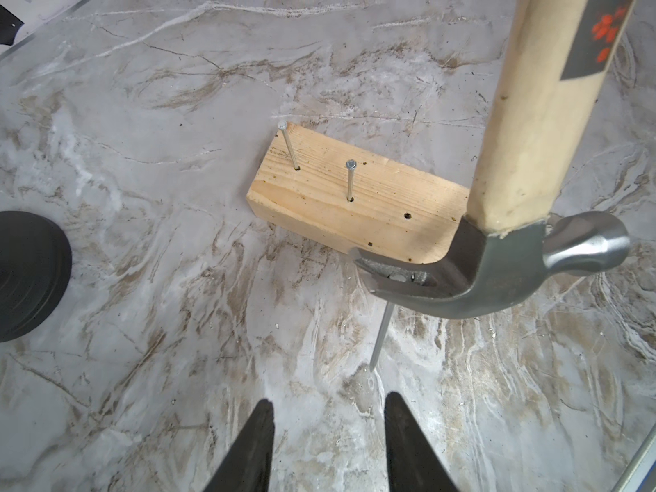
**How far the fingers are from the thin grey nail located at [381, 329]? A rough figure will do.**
15 centimetres.

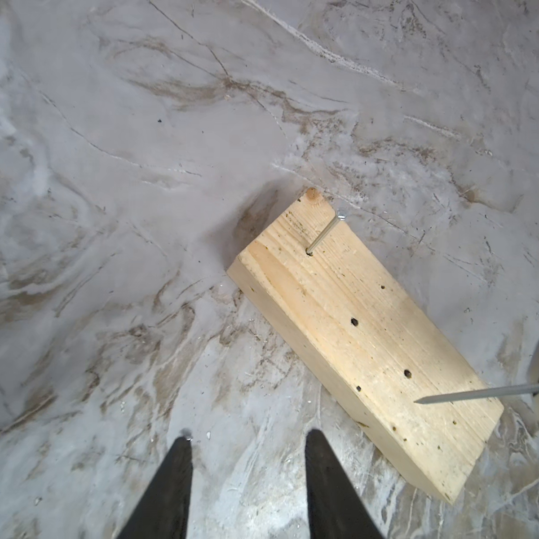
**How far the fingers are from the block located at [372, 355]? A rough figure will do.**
13 centimetres.

